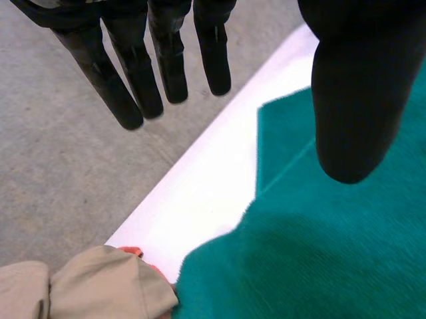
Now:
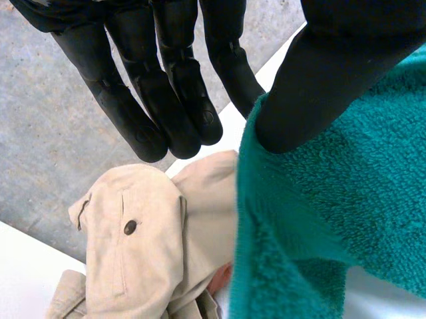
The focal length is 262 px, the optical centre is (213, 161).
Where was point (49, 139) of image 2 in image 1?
out of view
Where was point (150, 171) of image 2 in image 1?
[33, 269]
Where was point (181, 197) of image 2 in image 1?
[43, 299]
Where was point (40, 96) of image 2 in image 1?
out of view
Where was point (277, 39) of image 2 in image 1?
[201, 123]
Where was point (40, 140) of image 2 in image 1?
out of view
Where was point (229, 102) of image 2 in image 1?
[159, 182]
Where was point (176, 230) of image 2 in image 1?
out of view
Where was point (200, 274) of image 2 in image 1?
out of view
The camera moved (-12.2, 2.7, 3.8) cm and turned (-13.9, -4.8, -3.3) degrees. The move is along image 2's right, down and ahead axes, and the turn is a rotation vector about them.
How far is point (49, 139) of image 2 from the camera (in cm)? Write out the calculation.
Match in image 1: out of view, so can't triangulate
Depth: about 51.1 cm
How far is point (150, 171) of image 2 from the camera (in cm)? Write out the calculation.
Match in image 1: (33, 269)
Lens distortion: small
Corrected for the turn = (33, 269) rotated by (13.9, 4.8, 3.3) degrees = (69, 188)
Disparity in x = 69 - 150 = -81 px
Pixels from centre = 69 - 213 = -144 px
Depth = (focal length * move right - pixels from centre * move ahead) / disparity = (262 * (-12.2) - (-144) * 3.8) / (-81) = (-3196.4 - (-547.2)) / (-81) = -2649.2 / (-81) = 32.7 cm
